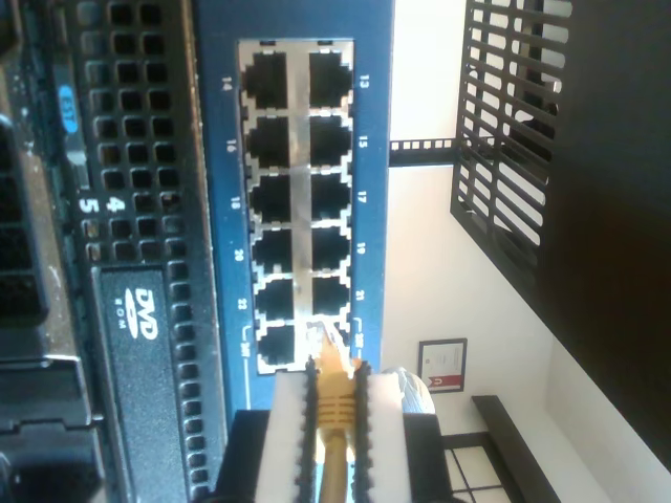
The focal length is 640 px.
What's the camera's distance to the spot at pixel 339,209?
0.160 meters from the camera.
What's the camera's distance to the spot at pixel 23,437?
0.159 meters from the camera.
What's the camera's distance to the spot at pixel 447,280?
4.303 meters from the camera.
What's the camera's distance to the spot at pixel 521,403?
5.012 meters from the camera.
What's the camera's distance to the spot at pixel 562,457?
4.628 meters from the camera.
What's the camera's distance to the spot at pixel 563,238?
0.396 meters from the camera.
